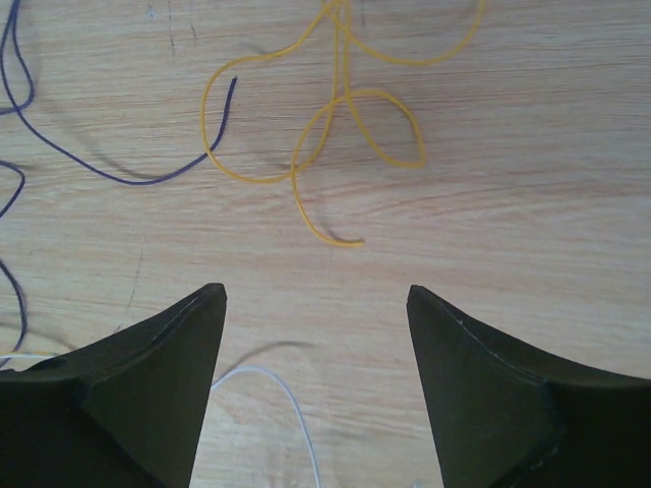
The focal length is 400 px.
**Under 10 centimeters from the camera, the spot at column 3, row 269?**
Nope

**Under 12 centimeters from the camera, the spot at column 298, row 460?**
Nope

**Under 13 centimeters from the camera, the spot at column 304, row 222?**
Nope

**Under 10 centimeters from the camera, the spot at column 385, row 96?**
Nope

